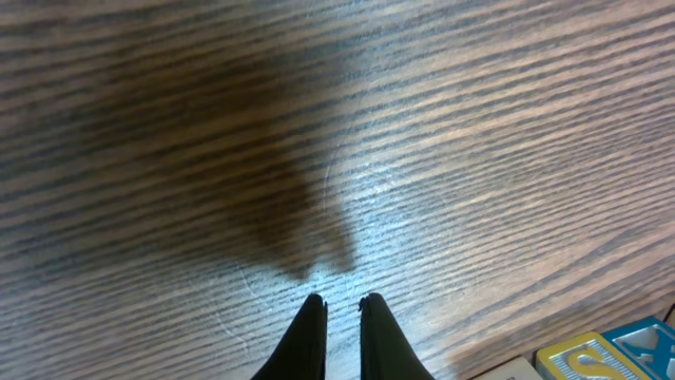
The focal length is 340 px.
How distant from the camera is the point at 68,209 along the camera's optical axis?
0.082m

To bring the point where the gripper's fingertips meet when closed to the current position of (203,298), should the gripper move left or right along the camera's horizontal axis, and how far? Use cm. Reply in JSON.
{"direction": "left", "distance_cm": 3.9}

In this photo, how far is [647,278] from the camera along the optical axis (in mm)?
139

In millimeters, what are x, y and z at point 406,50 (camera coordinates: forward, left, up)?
(83, -17, 34)

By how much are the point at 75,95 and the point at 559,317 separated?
0.175 metres

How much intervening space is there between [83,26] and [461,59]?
85mm

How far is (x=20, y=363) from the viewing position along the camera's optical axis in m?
0.097

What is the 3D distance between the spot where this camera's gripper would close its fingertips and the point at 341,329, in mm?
25

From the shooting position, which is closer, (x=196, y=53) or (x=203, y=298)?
(x=196, y=53)

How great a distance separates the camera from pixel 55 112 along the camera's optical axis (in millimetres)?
73

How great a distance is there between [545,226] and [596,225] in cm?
2.2

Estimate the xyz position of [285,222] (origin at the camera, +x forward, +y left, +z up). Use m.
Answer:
(0.095, 0.015, -0.009)

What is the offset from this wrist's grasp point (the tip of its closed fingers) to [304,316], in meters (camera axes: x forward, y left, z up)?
(-0.017, 0.007, 0.005)

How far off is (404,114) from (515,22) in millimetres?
36

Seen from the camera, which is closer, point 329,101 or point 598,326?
point 329,101

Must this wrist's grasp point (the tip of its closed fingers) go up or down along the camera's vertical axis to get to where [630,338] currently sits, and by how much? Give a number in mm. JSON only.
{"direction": "down", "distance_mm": 28}

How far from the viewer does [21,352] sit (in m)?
0.095

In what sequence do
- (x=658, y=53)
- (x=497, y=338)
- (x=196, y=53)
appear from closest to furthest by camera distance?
1. (x=196, y=53)
2. (x=658, y=53)
3. (x=497, y=338)

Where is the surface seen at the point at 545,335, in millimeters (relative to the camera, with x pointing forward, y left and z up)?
(141, -86, -60)

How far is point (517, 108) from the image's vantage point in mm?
95

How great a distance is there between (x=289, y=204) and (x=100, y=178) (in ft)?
0.149

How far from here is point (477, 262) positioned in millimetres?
116

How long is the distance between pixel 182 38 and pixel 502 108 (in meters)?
0.082

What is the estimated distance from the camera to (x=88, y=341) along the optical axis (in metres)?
0.098

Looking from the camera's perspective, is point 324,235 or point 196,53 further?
point 324,235

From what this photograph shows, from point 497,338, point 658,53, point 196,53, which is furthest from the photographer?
point 497,338

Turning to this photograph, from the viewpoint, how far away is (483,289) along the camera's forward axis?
4.82 inches
